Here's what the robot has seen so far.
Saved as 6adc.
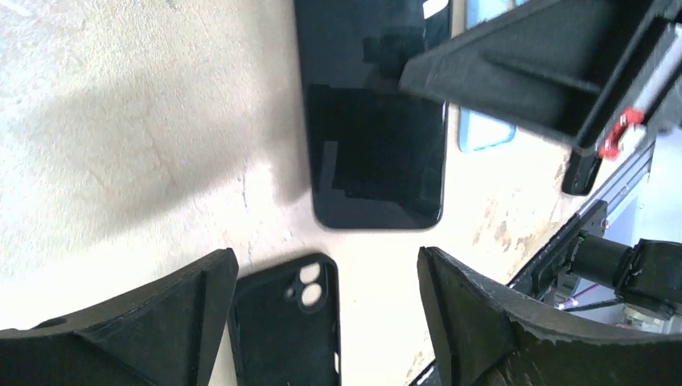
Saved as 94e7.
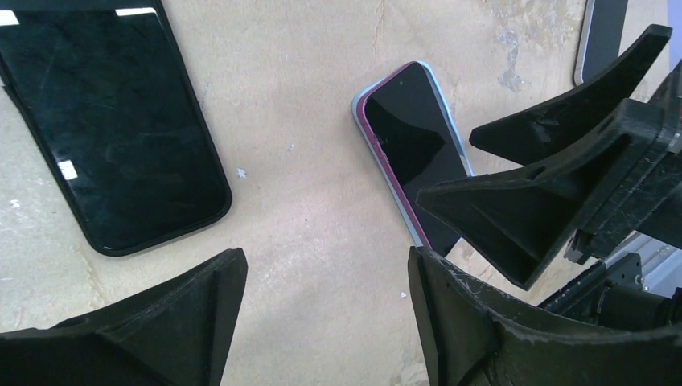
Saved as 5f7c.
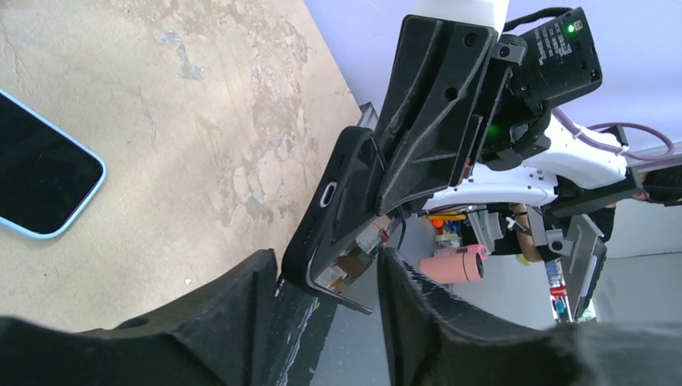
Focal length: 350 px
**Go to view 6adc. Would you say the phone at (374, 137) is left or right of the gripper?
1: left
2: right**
2

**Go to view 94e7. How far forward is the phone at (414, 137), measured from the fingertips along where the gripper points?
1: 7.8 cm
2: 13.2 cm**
2

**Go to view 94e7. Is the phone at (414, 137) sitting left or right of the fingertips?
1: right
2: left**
1

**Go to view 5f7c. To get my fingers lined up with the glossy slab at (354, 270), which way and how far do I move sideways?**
1.2 cm right

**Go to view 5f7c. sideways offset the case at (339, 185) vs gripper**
0.5 cm right

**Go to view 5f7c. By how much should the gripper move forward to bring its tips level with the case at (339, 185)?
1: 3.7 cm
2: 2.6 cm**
2

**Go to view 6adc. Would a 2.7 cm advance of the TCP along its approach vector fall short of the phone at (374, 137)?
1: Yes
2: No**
1

